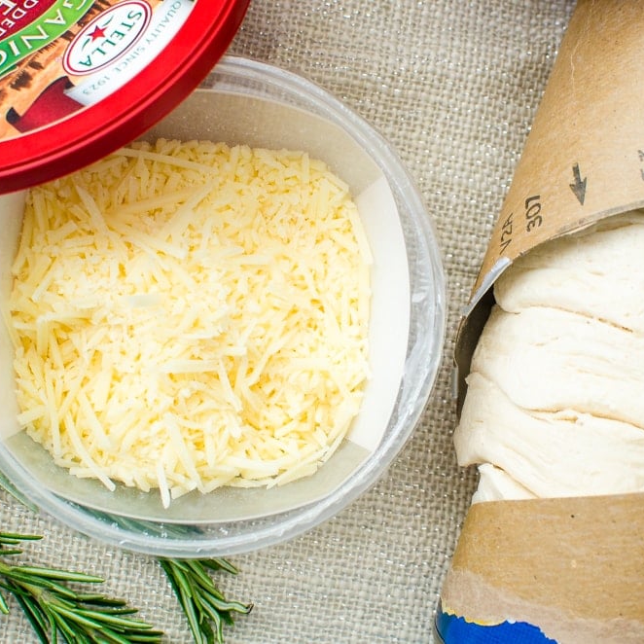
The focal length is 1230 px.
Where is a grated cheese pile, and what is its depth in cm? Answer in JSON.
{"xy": [192, 318], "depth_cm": 27.0}
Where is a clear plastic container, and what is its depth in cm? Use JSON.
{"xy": [390, 338], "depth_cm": 29.2}
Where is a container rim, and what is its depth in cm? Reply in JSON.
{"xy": [272, 523], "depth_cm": 28.8}
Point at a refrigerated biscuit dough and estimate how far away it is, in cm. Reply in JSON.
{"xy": [629, 357], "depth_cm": 25.6}
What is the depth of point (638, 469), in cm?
25.4
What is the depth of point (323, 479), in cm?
29.1
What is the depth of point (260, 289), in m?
0.279
